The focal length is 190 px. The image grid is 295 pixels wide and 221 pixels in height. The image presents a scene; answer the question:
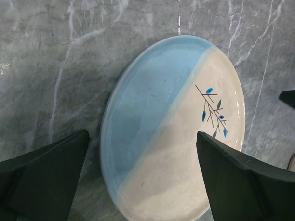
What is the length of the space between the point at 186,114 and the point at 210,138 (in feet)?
0.27

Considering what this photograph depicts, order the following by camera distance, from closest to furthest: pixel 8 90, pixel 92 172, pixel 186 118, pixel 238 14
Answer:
pixel 8 90 → pixel 92 172 → pixel 186 118 → pixel 238 14

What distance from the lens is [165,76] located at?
0.600 feet

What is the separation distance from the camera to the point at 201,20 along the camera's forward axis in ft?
0.70

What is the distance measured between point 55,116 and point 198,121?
0.484ft

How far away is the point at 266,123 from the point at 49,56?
352 mm

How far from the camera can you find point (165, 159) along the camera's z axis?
0.20 m

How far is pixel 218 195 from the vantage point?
0.10m

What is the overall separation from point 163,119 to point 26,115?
115mm

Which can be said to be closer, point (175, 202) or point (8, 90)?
point (8, 90)

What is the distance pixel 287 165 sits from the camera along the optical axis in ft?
1.35

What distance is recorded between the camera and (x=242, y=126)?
10.36 inches

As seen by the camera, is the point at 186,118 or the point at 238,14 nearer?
the point at 186,118

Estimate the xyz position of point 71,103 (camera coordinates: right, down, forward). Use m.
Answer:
(-0.058, -0.006, 0.145)

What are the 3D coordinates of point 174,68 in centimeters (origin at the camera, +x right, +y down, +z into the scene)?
(2.7, -4.1, 18.7)

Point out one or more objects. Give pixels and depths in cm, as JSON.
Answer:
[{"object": "pale blue-and-cream plate", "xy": [173, 126], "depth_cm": 19.6}]

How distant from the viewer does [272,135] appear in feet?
1.15

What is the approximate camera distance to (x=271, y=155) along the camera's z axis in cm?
35.8
